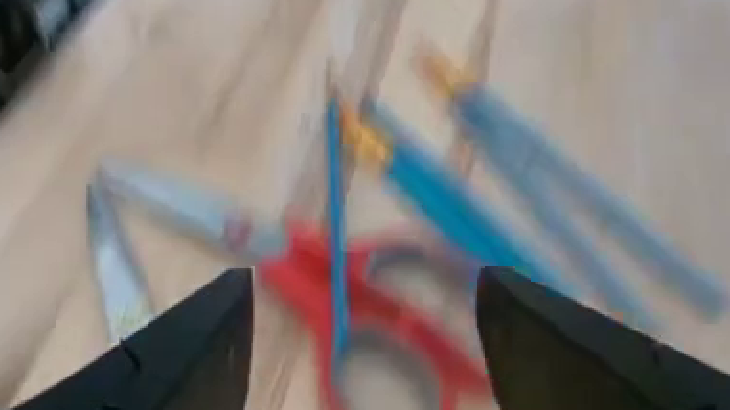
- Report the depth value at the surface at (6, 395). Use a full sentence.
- The estimated depth of the surface at (6, 395) from the camera is 20.8 centimetres.
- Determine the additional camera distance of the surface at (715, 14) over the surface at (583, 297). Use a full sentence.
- The surface at (715, 14) is farther from the camera than the surface at (583, 297) by 9.0 centimetres.
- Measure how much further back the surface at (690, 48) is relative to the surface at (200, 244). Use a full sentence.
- Seen from the camera, the surface at (690, 48) lies further off than the surface at (200, 244) by about 5.6 centimetres.
